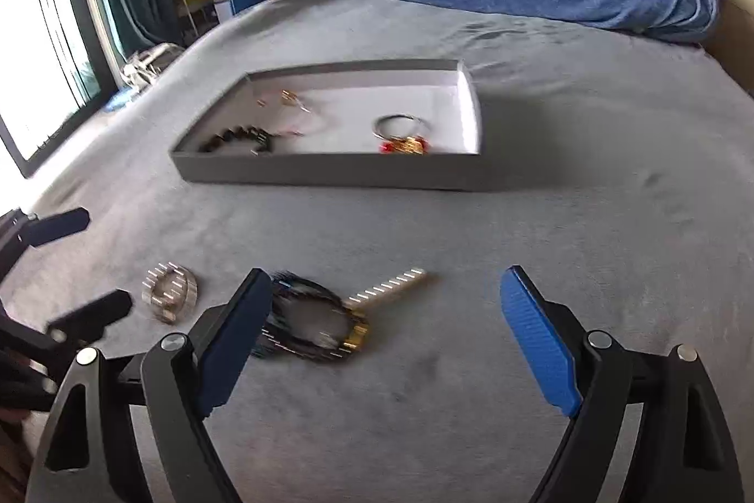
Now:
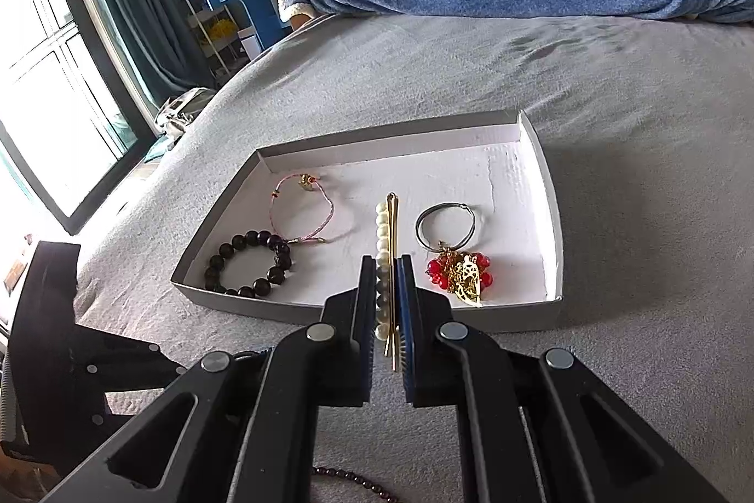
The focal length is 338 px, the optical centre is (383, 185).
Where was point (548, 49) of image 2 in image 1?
[495, 34]
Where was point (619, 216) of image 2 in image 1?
[530, 136]
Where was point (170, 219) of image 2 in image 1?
[157, 128]
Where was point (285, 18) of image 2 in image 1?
out of view
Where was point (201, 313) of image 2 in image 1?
[190, 186]
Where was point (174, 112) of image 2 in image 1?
[142, 64]
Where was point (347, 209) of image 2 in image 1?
[320, 117]
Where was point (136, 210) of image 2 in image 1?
[123, 123]
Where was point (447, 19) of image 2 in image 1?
[414, 5]
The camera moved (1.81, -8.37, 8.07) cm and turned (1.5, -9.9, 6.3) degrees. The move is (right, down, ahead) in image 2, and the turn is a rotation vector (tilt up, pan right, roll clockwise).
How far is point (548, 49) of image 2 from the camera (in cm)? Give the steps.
In image 1: (495, 34)
Lens distortion: too large to triangulate
Depth by eye ~ 44.2 cm
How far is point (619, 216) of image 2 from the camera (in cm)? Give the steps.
In image 1: (530, 136)
Lens distortion: too large to triangulate
Depth by eye ~ 20.8 cm
